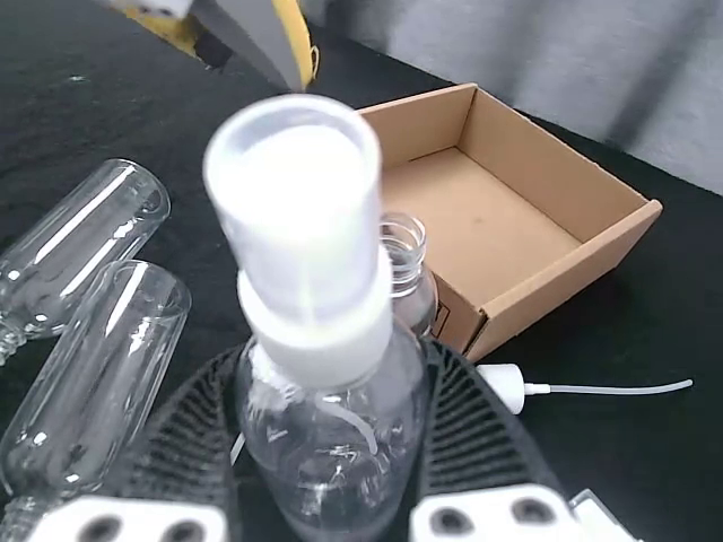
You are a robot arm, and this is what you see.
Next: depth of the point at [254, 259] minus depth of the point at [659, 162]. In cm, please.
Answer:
-33.9
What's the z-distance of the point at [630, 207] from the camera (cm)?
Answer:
29.0
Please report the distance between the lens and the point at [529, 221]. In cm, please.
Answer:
32.4
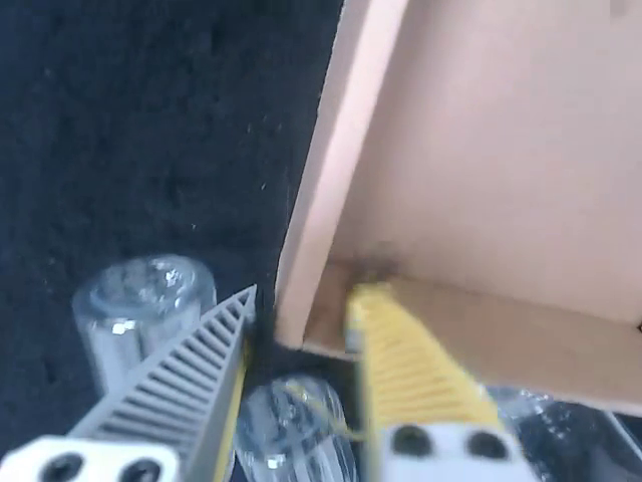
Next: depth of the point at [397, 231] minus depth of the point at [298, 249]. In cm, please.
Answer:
4.0
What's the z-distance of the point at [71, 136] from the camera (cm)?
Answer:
14.9
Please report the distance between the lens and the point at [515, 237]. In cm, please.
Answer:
15.2
